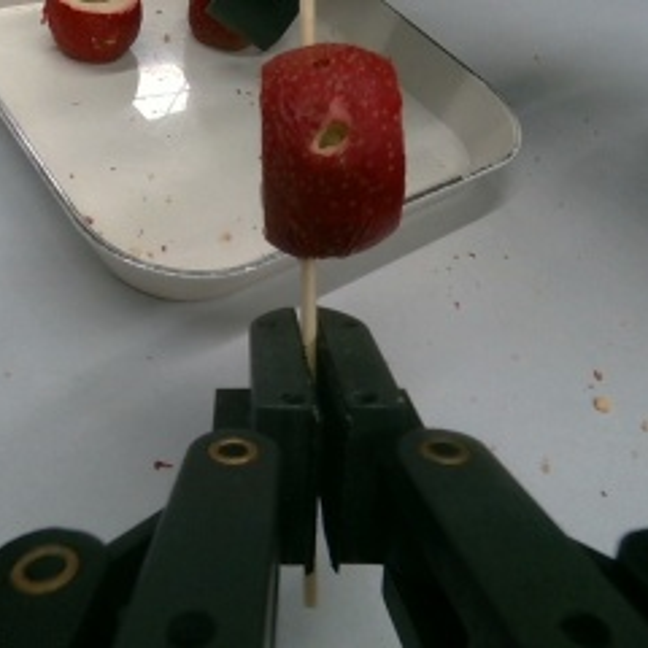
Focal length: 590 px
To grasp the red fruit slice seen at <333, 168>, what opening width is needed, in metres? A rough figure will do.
0.02 m
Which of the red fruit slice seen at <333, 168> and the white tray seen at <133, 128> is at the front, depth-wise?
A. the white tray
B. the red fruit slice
B.
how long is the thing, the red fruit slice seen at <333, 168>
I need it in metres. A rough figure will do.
0.03 m
